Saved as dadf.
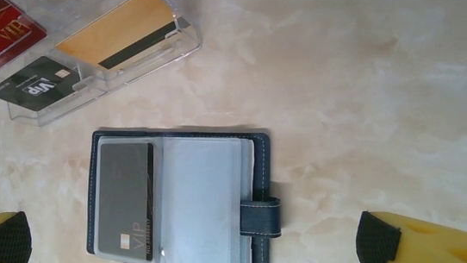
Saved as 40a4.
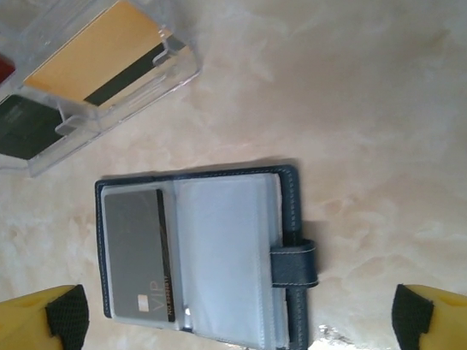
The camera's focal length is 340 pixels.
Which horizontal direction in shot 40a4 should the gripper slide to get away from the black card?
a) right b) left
a
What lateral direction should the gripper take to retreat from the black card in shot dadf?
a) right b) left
a
